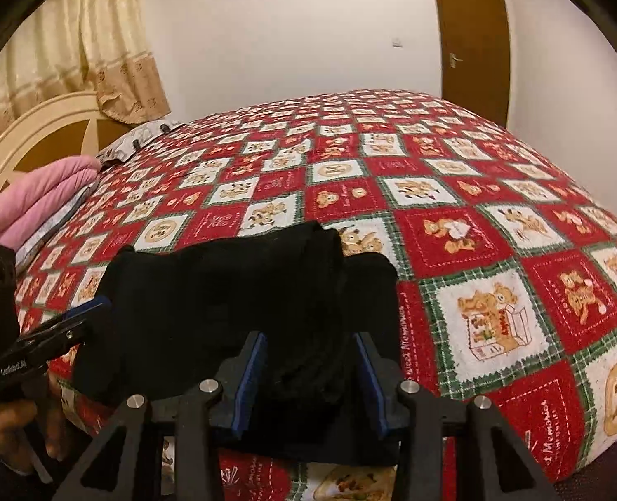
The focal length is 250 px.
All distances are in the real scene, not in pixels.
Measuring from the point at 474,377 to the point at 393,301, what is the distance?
0.075 metres

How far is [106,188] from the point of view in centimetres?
62.5

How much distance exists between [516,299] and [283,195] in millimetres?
303

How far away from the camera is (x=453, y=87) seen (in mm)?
1794

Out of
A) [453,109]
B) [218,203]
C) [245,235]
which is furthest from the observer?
[453,109]

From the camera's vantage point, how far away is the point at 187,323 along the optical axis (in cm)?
15.2

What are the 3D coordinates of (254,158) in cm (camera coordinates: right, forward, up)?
(-11.5, 51.5, 20.1)

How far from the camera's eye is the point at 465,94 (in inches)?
71.38

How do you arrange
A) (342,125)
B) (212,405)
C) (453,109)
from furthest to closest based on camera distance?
(453,109) → (342,125) → (212,405)

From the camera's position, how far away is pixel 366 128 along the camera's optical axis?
54.5cm

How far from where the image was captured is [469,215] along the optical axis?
0.221m

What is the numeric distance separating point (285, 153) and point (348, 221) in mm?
320

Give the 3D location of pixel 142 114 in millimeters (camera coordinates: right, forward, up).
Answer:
(-1101, 1254, 948)

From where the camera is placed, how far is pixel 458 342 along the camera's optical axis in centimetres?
13.2

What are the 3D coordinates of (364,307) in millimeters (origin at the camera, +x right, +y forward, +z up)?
(37, 159, -37)

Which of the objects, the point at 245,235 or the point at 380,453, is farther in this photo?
the point at 245,235

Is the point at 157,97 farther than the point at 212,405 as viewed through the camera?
Yes

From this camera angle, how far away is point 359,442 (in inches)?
4.07

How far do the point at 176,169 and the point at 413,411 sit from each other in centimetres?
65.9

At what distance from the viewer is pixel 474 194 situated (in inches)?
10.16

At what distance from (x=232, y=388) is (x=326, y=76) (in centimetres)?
243.5

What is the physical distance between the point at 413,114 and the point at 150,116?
166.6 centimetres
